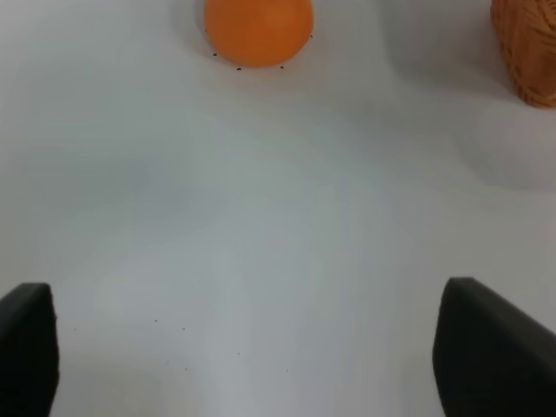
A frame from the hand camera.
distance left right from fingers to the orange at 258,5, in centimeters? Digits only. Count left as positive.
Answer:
-1.7
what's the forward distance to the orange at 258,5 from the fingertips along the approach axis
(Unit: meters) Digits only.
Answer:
0.349
